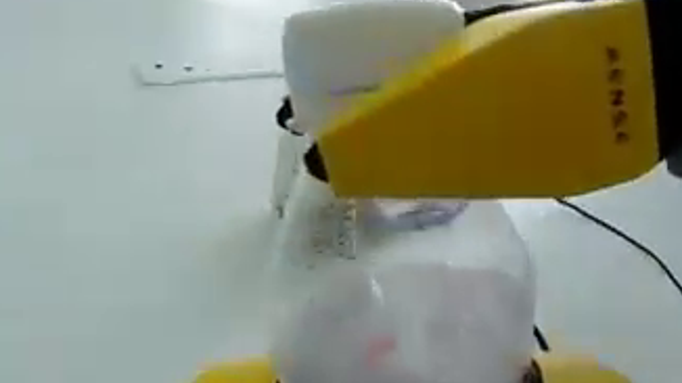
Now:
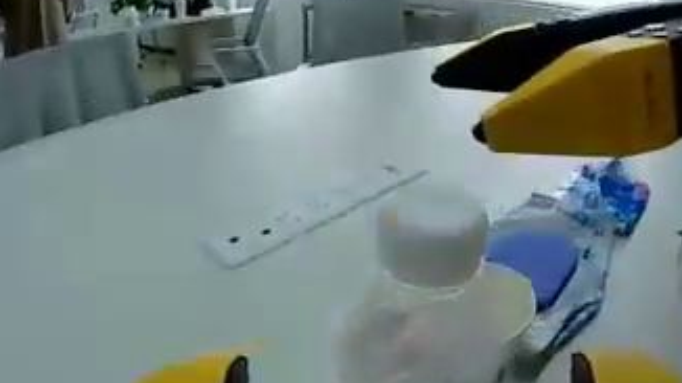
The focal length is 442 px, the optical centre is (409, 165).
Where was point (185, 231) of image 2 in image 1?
[119, 50]
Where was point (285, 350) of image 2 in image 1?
[170, 149]
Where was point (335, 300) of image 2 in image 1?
[227, 129]
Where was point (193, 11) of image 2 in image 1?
out of view
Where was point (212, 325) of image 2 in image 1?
[116, 117]
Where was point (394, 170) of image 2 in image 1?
hidden
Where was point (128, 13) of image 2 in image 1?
out of view
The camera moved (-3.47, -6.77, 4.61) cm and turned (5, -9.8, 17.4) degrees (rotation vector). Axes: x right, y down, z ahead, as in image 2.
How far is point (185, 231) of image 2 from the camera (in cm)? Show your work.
In image 1: (119, 50)
Lens distortion: too large to triangulate
Depth by eye ≈ 41.1 cm
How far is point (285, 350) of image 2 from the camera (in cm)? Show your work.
In image 1: (170, 149)
Lens distortion: too large to triangulate
Depth by eye ≈ 28.4 cm
